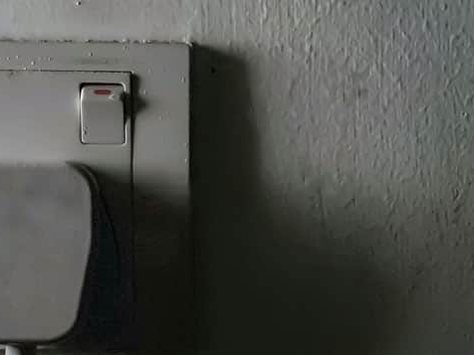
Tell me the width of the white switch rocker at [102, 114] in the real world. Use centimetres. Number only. 1.2
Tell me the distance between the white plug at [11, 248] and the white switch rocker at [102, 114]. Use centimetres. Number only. 4.8
